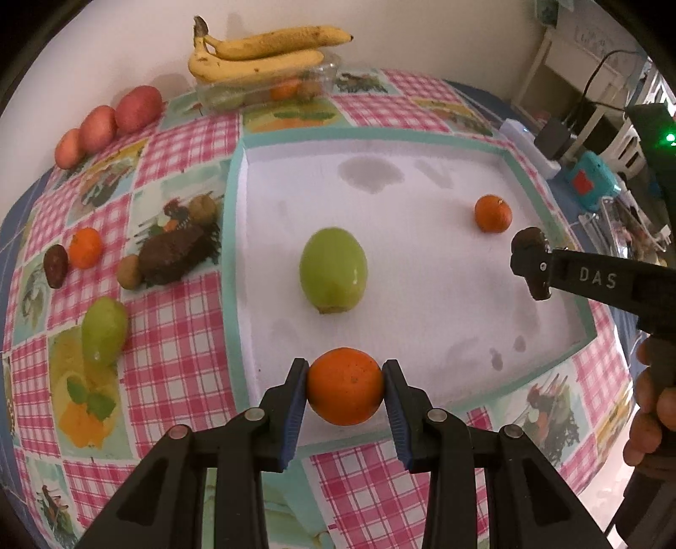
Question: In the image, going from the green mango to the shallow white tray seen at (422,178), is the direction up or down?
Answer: Up.

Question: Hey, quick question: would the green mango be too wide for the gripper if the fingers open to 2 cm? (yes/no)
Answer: Yes.

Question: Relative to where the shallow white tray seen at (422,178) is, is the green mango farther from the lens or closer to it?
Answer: Closer.

